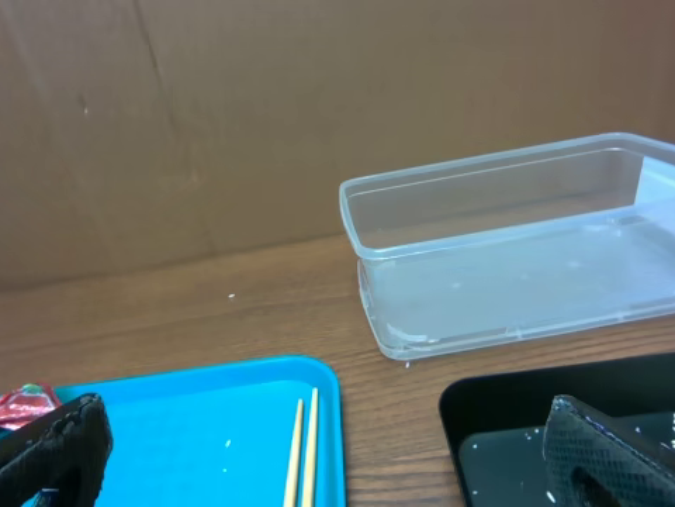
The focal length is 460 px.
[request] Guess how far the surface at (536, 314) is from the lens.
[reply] approx. 15.2 inches
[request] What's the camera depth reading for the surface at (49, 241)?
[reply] approx. 24.5 inches
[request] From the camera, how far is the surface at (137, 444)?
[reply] approx. 13.6 inches
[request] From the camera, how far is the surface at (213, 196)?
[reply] approx. 23.8 inches
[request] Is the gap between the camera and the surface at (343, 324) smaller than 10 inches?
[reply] nope
